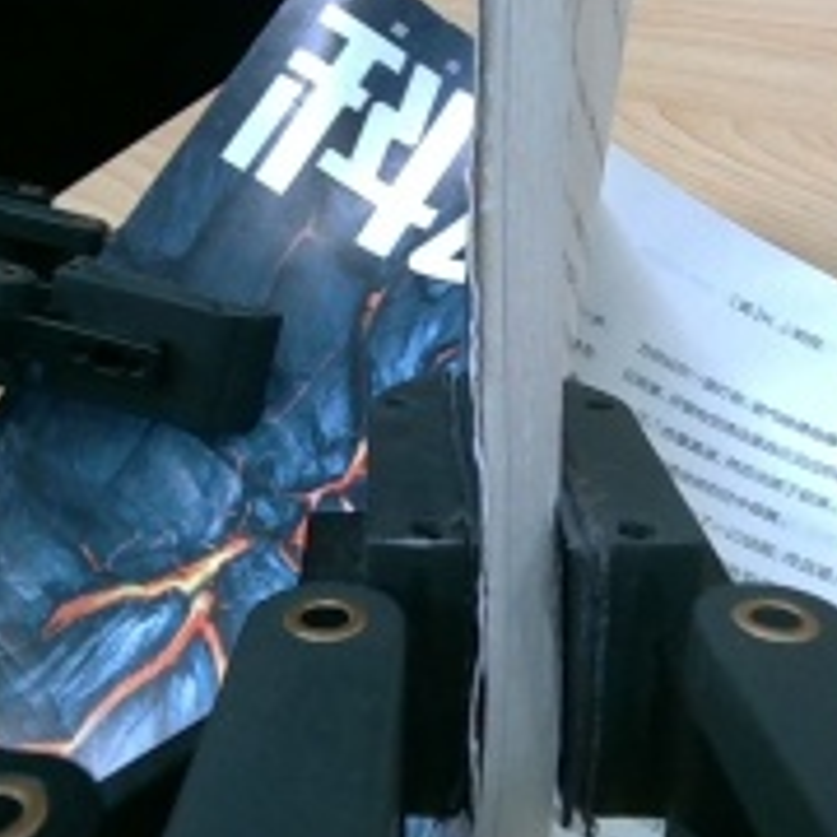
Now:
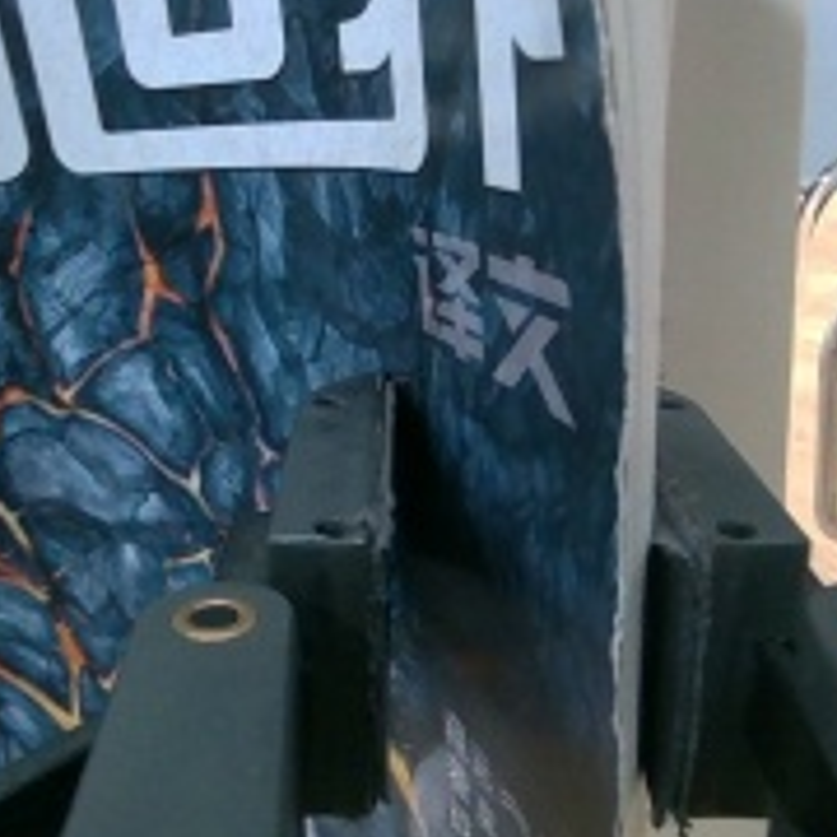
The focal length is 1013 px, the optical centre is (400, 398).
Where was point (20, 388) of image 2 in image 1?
moved
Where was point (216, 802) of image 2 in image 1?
on the gripper
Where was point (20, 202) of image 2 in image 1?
moved
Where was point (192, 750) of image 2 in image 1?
on the gripper
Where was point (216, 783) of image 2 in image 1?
on the gripper
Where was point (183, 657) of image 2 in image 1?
on the gripper
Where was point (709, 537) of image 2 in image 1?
on the gripper
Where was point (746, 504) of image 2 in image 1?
on the gripper
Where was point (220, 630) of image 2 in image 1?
on the gripper
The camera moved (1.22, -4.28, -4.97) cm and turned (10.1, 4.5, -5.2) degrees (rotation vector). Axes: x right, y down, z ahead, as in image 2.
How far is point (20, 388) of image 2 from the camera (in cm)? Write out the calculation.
Same point in image 1: it moved, so can't triangulate
Depth by eye ≈ 15.4 cm
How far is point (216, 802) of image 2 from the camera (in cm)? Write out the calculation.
Same point in image 1: it moves with the camera, so can't triangulate
Depth by eye ≈ 5.2 cm
